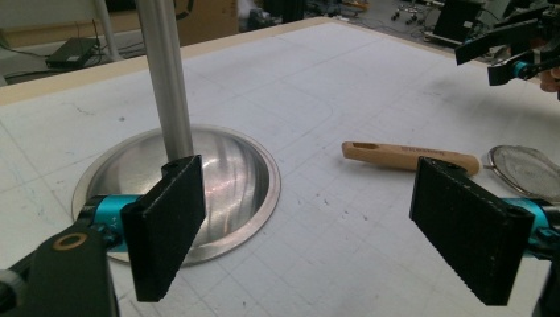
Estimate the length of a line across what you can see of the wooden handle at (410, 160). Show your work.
Physical size ≈ 1.9 cm
Opposite edges: (409, 170), (412, 147)
Size in the image = √((412 − 409)² + (170 − 147)²) = 23 px
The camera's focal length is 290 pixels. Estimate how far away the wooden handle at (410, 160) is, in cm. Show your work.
Distance from the camera = focal length × physical size / size in the image = 290 × 1.9 / 23 = 24.0 cm
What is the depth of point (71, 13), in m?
1.488
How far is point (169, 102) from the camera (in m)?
0.170
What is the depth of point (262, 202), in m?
0.207
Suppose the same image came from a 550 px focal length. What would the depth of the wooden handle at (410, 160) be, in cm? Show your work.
Distance from the camera = focal length × physical size / size in the image = 550 × 1.9 / 23 = 45.4 cm
